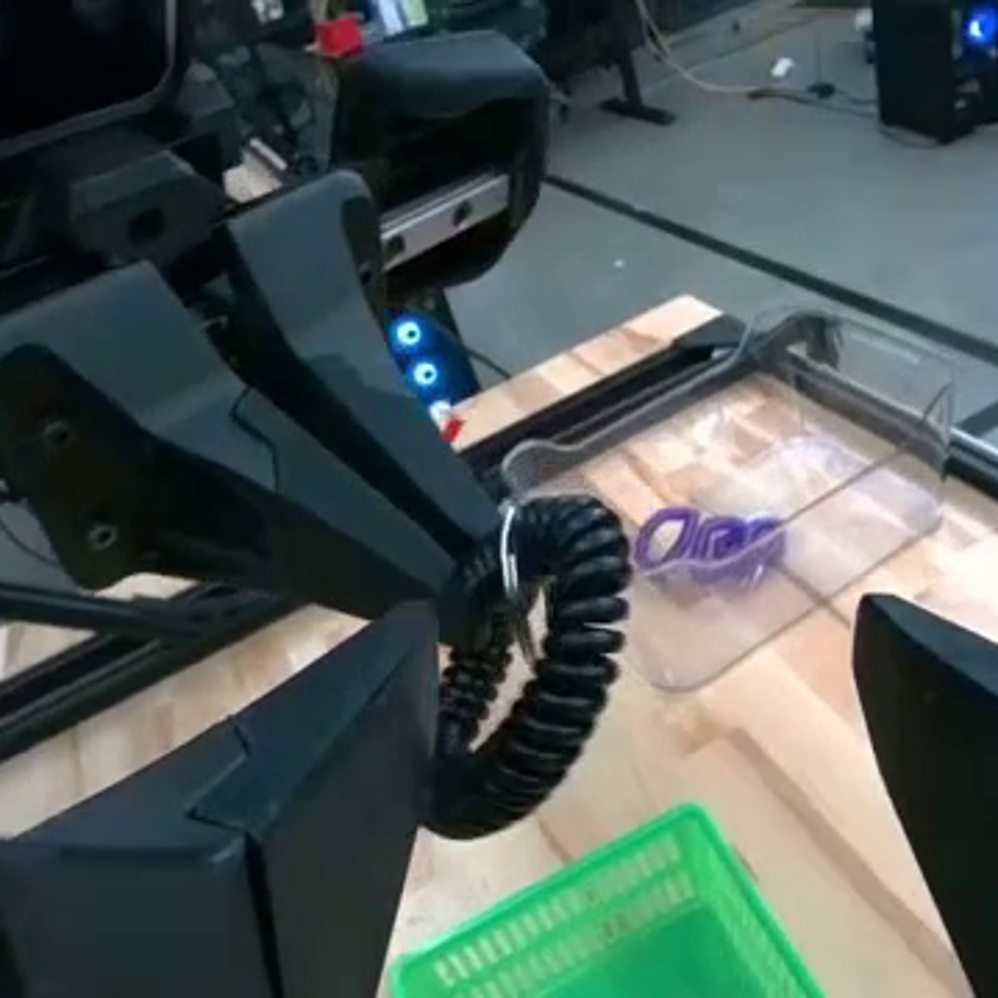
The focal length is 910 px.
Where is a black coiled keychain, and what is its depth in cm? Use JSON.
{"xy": [501, 776], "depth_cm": 12.5}
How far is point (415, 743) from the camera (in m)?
0.09
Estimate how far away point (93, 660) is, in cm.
68.1
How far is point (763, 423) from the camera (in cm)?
72.3
